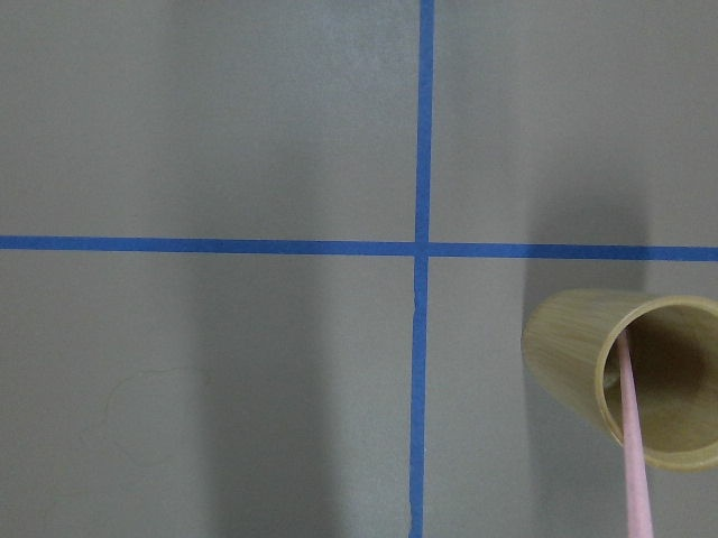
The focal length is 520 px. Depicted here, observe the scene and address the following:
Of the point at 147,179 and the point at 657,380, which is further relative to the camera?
the point at 147,179

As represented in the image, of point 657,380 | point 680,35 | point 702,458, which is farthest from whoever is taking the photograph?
point 680,35

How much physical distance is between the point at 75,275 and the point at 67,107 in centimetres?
12.4

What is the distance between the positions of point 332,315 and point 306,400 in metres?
0.065

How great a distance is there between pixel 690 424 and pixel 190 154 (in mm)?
354

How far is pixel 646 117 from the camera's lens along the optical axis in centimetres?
36.4

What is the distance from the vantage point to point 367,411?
1.227ft

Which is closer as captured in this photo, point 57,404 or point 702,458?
point 702,458

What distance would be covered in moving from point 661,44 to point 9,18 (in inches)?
18.57

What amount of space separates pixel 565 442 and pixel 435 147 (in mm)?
230

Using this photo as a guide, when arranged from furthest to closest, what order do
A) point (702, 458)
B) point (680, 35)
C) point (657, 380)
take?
1. point (680, 35)
2. point (657, 380)
3. point (702, 458)

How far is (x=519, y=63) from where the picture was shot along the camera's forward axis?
1.204 feet

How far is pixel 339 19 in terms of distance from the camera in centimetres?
37.2

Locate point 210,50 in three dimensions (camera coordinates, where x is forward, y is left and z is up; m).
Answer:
(0.375, 0.109, 0.157)

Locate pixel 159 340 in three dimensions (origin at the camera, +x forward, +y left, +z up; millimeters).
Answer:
(379, 147, -53)

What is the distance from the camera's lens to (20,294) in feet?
1.256

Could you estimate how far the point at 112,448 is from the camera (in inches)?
15.03

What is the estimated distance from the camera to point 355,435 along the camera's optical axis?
37.5 centimetres

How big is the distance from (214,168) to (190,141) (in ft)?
0.087

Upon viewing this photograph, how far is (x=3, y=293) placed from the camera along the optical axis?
0.383 metres

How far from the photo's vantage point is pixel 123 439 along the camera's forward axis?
381 mm

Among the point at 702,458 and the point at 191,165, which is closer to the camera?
the point at 702,458

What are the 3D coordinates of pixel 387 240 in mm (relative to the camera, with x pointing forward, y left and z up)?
(372, -20, 19)
